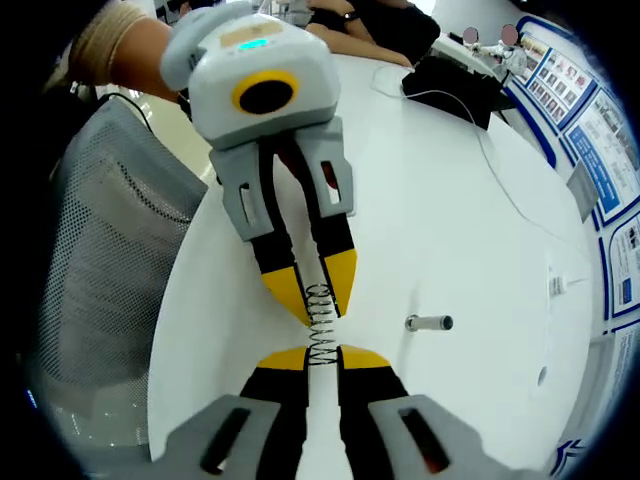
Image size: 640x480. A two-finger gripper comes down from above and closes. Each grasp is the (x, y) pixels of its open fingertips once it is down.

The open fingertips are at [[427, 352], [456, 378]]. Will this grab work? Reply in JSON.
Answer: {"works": false, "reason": "misses"}

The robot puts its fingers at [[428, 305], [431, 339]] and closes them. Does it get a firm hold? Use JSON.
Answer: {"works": true}

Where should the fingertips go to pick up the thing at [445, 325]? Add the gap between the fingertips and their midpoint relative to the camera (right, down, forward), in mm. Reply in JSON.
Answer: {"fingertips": [[417, 340], [434, 306]], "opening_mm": 33, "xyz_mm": [88, 65, 158]}

